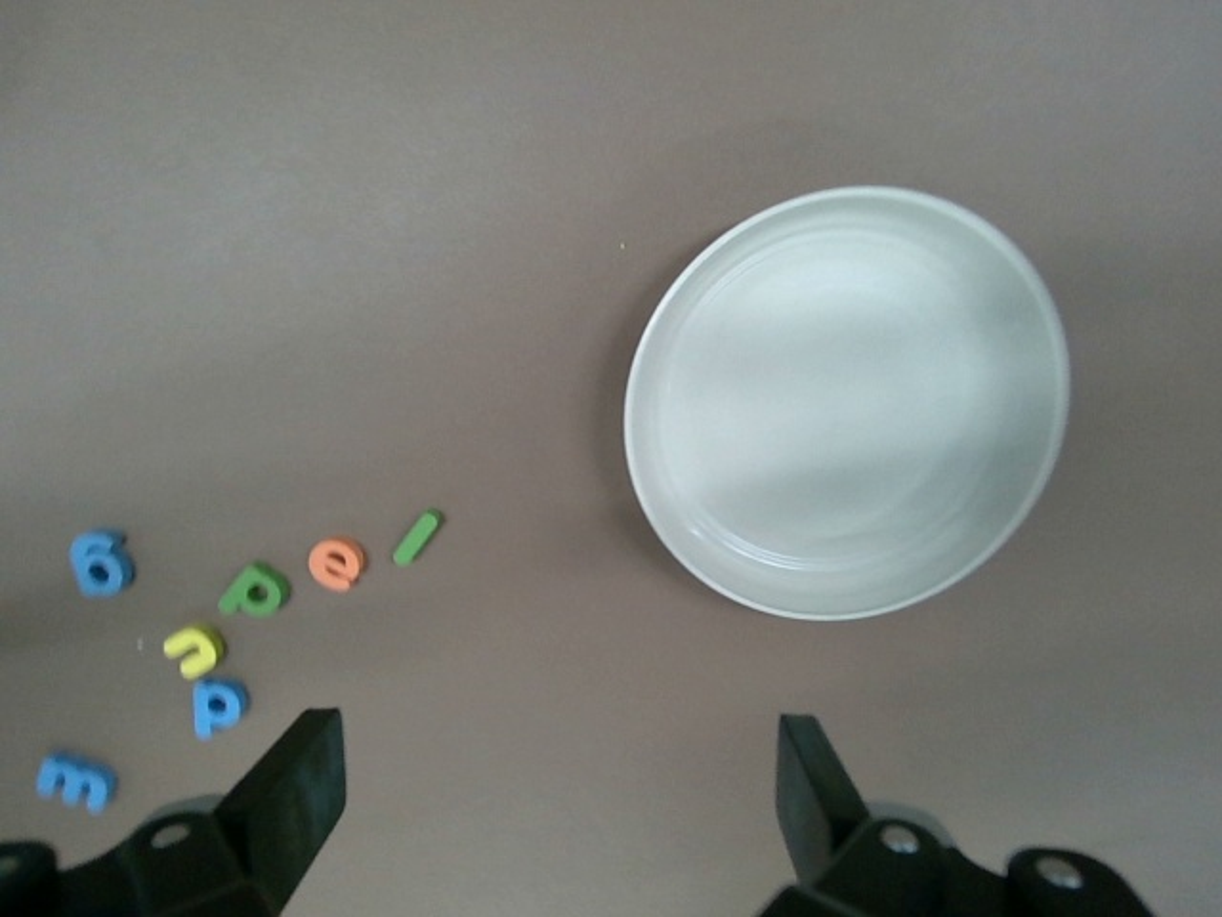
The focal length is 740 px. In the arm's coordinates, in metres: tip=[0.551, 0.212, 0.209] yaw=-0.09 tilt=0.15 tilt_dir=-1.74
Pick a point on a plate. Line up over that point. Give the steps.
Plate: at (846, 409)
Going straight down, the gripper lands at: (594, 472)
Error right in the image ≈ 0.121 m
Error up in the image ≈ 0.032 m
Image right, in the arm's axes = (cos(yaw), sin(yaw)) = (cos(-0.09), sin(-0.09)) = (0.996, -0.090)
Image up, in the arm's axes = (-sin(yaw), cos(yaw)) = (0.090, 0.996)
Move = error right × image right + error up × image up = 0.121 × (0.996, -0.090) + 0.032 × (0.090, 0.996) = (0.123, 0.021) m
Goal = tip + move = (0.551, 0.212) + (0.123, 0.021) = (0.674, 0.233) m
Length of the move = √(0.123² + 0.021²) = 0.125 m
Lined up before the move (within 0.02 m)? 0.125 ≥ 0.02, so no
